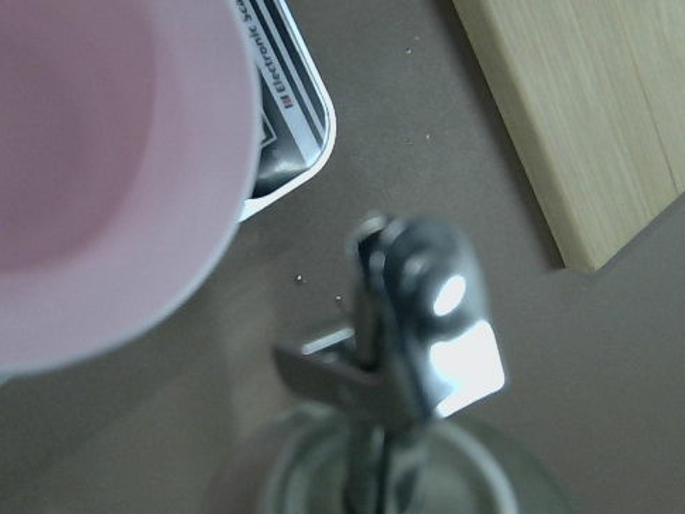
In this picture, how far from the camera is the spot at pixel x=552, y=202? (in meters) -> 0.296
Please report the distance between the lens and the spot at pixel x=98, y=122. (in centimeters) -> 15.5
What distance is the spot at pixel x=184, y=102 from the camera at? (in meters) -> 0.123
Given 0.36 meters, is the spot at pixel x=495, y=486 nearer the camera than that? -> yes
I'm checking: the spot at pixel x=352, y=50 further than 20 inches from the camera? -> no
